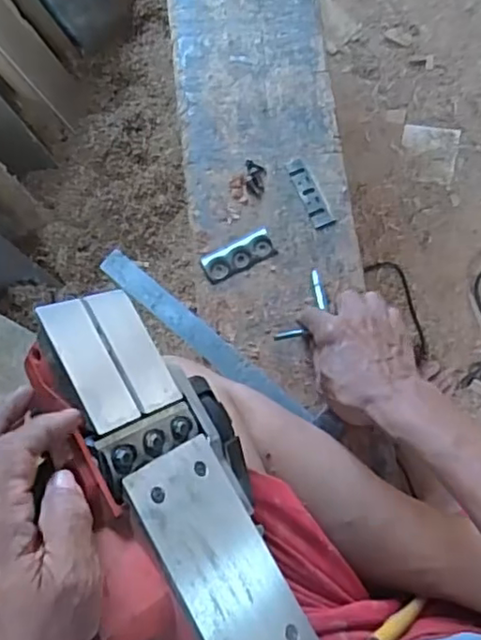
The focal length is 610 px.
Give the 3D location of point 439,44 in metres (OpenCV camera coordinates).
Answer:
(0.450, -0.624, 1.356)

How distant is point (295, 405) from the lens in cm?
61.1

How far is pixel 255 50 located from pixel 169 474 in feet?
1.724

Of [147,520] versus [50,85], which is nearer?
[147,520]

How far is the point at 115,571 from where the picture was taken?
354 mm

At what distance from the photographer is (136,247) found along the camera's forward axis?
45.83 inches

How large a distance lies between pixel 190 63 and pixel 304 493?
500 millimetres

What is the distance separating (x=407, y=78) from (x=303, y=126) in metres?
0.812

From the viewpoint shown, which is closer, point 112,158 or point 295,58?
point 295,58

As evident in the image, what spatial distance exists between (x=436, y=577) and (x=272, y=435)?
19.4cm

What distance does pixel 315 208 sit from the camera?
0.653 meters

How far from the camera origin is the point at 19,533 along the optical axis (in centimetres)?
31.3

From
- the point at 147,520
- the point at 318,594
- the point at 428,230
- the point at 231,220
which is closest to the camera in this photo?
the point at 147,520

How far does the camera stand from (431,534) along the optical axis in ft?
1.738

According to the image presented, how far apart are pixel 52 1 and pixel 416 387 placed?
1.046m

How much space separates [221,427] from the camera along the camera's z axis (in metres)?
0.441

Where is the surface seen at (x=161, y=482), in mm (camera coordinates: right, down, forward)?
(-49, 101, 383)

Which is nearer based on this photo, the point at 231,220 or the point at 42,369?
the point at 42,369

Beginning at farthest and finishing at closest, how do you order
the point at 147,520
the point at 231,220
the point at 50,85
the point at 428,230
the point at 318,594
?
the point at 428,230, the point at 50,85, the point at 231,220, the point at 318,594, the point at 147,520

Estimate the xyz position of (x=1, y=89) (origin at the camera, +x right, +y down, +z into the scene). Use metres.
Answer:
(-0.435, -0.420, 1.074)

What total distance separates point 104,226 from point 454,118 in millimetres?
796

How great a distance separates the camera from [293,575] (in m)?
0.474

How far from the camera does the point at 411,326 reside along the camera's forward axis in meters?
1.257
